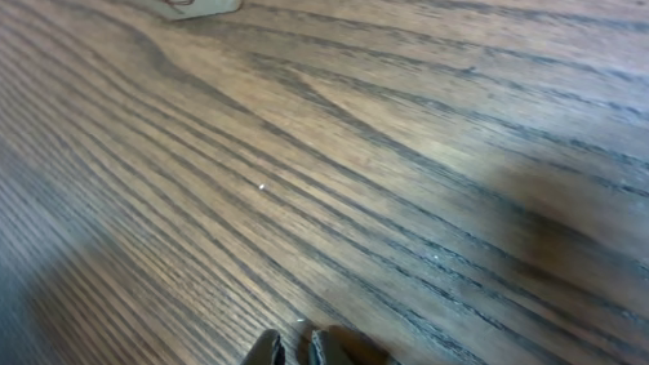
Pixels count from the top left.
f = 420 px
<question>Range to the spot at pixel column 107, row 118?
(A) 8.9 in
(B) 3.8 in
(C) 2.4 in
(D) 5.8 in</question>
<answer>D</answer>
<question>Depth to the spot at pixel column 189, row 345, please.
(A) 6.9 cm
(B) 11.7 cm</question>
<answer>B</answer>
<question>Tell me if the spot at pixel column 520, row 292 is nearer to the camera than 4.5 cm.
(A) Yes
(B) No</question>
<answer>B</answer>
